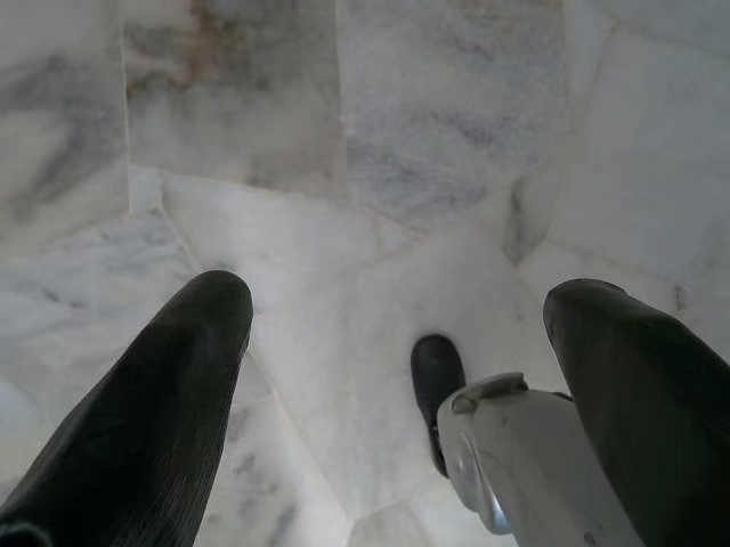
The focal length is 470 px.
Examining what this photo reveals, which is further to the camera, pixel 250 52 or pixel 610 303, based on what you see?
pixel 250 52

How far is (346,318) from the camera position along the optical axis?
0.646 metres

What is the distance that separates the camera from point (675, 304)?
0.629 meters

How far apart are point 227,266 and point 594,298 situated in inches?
24.16

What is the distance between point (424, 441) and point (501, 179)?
0.375 metres

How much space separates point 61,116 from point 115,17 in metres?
0.160

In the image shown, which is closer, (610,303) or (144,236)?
(610,303)

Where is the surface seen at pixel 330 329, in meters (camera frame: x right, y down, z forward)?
(-0.052, 0.087, 0.647)

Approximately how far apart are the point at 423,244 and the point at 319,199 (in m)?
0.157

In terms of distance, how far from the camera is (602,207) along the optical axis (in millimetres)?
633

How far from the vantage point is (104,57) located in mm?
655

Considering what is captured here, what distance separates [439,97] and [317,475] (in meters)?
0.551

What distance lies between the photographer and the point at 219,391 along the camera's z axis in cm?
8.1

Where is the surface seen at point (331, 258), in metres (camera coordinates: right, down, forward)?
(-0.051, -0.013, 0.649)

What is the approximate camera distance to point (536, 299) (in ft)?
2.081

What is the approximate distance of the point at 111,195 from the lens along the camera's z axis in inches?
25.59

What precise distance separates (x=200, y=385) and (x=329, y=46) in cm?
65.5

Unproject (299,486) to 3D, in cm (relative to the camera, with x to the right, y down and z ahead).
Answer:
(-9.6, 30.7, 64.5)

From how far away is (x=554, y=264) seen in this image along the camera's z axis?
0.634 meters

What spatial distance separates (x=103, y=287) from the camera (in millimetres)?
658

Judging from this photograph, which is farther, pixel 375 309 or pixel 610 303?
pixel 375 309
